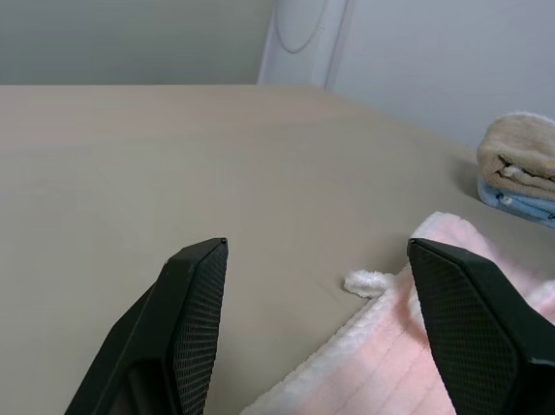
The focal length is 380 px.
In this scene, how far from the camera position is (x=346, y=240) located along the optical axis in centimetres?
30.1

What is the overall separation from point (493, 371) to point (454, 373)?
0.048 ft

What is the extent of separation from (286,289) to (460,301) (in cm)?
16.7

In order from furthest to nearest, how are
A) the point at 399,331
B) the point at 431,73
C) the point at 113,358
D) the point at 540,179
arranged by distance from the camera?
the point at 431,73 → the point at 540,179 → the point at 399,331 → the point at 113,358

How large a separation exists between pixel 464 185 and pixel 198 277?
491mm

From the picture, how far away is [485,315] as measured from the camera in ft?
0.22

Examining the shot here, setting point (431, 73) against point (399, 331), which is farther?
point (431, 73)

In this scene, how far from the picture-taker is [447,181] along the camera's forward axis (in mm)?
492

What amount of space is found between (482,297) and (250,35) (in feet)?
3.33

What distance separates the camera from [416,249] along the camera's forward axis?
101 mm

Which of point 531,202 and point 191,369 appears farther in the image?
point 531,202

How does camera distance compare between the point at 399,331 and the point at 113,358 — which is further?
the point at 399,331

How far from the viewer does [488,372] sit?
65 mm

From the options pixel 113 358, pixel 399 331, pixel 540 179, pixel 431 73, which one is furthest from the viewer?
pixel 431 73

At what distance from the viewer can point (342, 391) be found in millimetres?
164

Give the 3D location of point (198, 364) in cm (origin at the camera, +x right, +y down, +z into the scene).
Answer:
(-1.5, 3.1, 7.3)

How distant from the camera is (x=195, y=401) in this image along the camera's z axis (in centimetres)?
7.1

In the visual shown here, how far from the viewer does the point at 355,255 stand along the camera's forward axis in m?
0.28

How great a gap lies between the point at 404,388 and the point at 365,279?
0.08 meters

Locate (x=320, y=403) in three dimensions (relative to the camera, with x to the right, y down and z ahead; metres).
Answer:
(0.018, 0.082, 0.156)

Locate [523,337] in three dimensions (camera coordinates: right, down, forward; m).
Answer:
(0.040, 0.021, 0.060)

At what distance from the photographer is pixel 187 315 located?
0.223 ft

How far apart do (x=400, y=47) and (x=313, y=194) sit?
2.057 ft
